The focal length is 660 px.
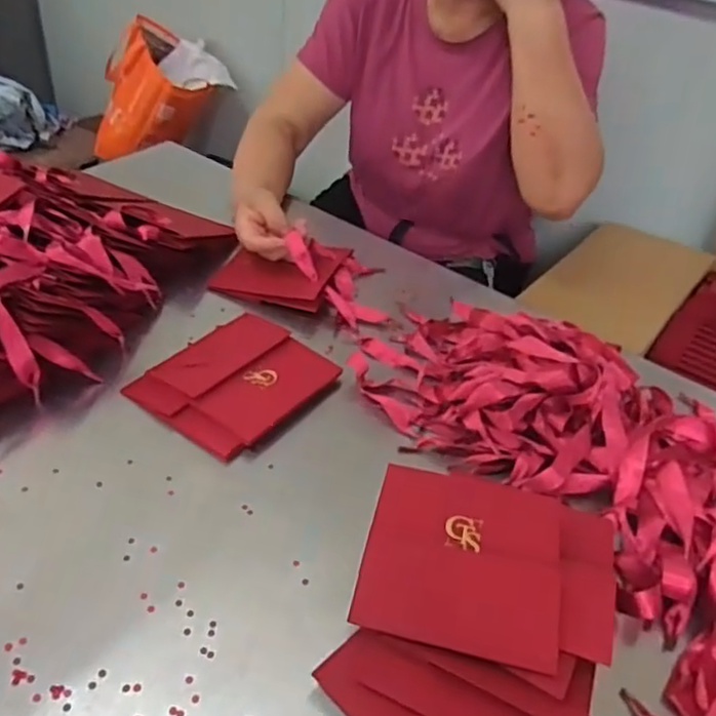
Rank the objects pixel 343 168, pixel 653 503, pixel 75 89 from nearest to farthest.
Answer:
pixel 653 503 < pixel 343 168 < pixel 75 89

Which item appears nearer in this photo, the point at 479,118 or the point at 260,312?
the point at 260,312

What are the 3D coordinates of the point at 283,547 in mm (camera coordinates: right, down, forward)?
(-60, 153, 536)

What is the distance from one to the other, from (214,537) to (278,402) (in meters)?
0.151

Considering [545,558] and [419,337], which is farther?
[419,337]

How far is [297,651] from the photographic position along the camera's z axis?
47.1cm

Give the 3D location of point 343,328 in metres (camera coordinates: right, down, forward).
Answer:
(-0.017, -0.033, 0.760)

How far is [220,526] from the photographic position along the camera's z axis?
1.788 feet

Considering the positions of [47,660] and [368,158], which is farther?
[368,158]

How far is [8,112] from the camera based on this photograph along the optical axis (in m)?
1.562

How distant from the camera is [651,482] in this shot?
1.882 feet

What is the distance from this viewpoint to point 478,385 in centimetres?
62.0

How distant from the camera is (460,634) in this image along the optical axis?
1.491ft

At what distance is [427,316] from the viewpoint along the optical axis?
0.801 meters

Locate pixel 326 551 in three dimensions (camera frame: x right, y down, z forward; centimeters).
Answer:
(-2.5, 15.6, 53.5)

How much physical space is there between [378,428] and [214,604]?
23.0cm

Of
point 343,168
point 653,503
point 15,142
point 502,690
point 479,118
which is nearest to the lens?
point 502,690

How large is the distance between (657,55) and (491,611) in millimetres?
1044

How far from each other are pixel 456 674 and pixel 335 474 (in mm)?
210

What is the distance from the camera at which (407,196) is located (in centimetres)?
110.8

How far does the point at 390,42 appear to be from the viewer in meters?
0.999

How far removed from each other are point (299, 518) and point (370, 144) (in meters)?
0.711

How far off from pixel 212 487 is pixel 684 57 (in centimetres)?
105.2
